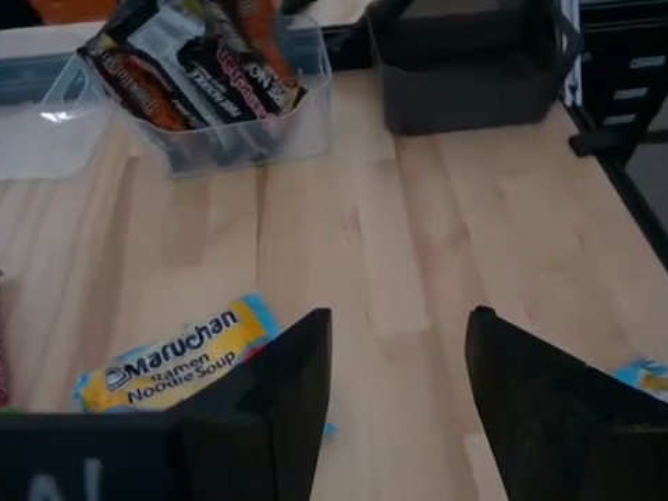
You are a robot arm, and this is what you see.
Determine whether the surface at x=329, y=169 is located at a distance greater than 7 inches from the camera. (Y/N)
Y.

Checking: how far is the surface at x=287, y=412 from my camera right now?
3 inches.

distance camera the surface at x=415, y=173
17 inches.

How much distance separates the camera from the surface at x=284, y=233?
16 inches.

